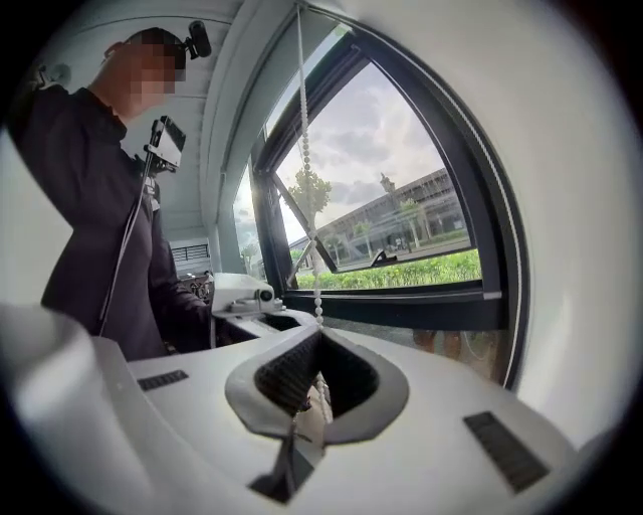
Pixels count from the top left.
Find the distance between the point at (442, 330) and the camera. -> approximately 10 in
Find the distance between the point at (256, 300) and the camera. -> approximately 7 in
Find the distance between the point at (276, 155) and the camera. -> approximately 29 in
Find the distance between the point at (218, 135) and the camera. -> approximately 44 in
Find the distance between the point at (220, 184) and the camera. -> approximately 70 in
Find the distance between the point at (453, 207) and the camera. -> approximately 17 in
